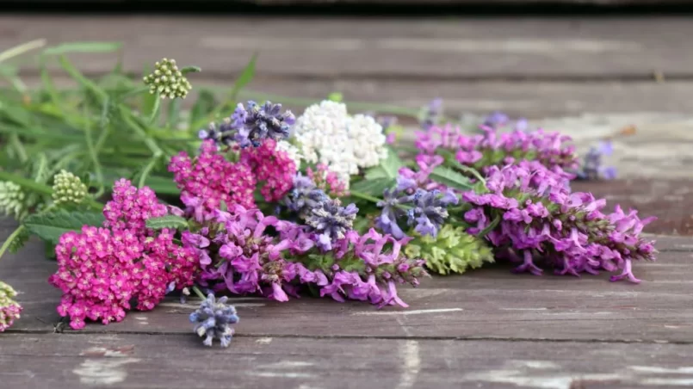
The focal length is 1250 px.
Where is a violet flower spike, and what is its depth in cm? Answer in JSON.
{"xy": [262, 123], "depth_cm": 39.6}
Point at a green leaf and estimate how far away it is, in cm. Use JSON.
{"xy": [59, 223], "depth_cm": 41.3}
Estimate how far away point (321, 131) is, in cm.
44.0
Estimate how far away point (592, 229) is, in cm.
40.5
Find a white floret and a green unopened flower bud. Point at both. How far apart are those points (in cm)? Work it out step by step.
White floret: pixel (339, 138), depth ≈ 43.9 cm
Green unopened flower bud: pixel (450, 250), depth ≈ 41.6 cm
Gap across the image ≈ 5.3 cm
Depth gap = 43.9 − 41.6 = 2.3 cm
Total distance = √(gap across the image² + depth gap²) = √(5.3² + 2.3²) = 5.8 cm
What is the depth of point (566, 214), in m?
0.40
